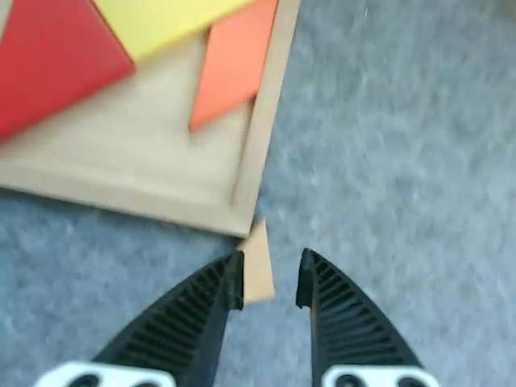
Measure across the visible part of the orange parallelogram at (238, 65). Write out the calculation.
Real size ≈ 2.6 cm
Edge pixels: (204, 58), (262, 71)
Size in pixels = sqrt((262 - 204)^2 + (71 - 58)^2) = 59 px
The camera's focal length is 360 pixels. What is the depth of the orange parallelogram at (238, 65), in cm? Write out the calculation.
Distance = focal length * real size / size in pixels = 360 * 2.6 / 59 = 15.9 cm
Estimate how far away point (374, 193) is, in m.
0.177
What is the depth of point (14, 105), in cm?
14.2
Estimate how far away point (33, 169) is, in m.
0.147
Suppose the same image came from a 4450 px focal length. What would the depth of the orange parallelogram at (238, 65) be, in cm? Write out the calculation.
Distance = focal length * real size / size in pixels = 4450 * 2.6 / 59 = 196.1 cm
